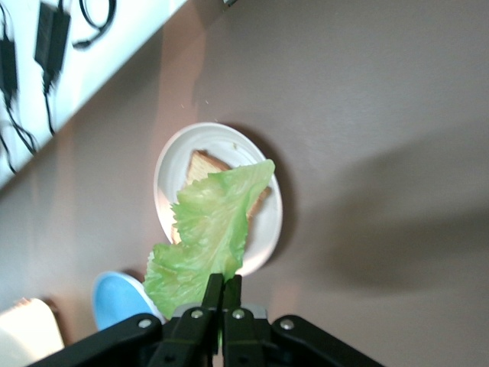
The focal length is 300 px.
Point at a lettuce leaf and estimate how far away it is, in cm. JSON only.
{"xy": [212, 206], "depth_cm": 17.2}
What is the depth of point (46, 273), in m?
0.721
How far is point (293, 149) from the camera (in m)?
0.334
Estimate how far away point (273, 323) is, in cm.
11.2
